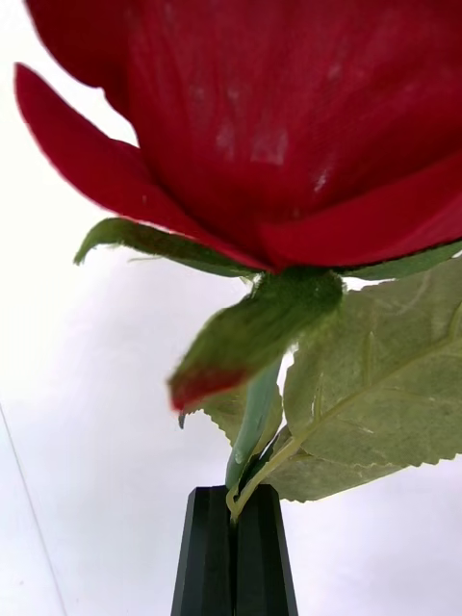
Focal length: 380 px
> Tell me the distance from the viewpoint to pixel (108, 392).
21.6 centimetres
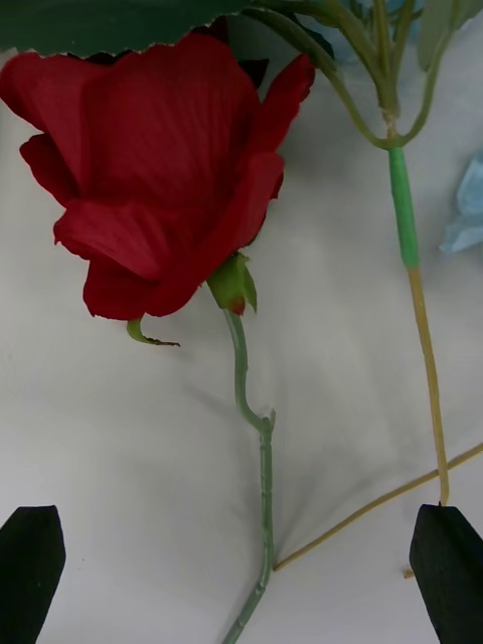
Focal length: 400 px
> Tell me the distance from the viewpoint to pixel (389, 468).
19.6 centimetres
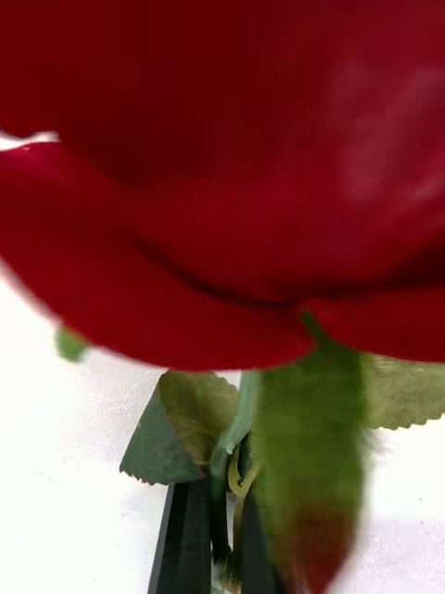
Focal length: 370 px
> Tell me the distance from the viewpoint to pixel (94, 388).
10.1 centimetres
